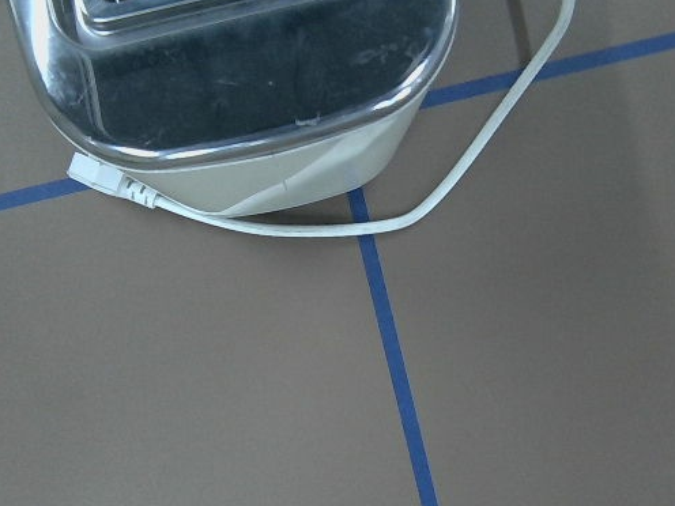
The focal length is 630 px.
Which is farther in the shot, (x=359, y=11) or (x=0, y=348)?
(x=0, y=348)

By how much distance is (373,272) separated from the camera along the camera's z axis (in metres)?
0.395

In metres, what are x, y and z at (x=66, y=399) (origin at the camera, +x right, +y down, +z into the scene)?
(-0.170, 0.091, 0.387)

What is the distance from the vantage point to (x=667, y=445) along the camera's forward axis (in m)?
0.392

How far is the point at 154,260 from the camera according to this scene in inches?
15.46

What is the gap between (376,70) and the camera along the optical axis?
0.704 ft

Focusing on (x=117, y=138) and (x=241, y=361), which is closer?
(x=117, y=138)

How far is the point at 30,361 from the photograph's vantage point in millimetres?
388

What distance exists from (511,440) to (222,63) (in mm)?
293

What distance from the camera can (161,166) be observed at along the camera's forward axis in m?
0.218

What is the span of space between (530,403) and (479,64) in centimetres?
21.4

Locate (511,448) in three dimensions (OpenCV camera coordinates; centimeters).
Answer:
(10.8, 12.2, 39.1)

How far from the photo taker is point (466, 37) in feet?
1.322

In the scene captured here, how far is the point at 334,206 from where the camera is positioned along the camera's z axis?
39.6 cm

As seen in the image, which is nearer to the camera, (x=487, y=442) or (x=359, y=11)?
(x=359, y=11)

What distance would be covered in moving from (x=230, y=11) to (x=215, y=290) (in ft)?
0.694

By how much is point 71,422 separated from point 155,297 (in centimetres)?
9.4

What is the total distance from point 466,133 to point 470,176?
0.086 ft

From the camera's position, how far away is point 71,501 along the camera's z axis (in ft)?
1.261

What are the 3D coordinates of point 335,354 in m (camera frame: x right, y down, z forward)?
(-0.001, 0.063, 0.392)

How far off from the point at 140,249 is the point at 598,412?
0.303 m
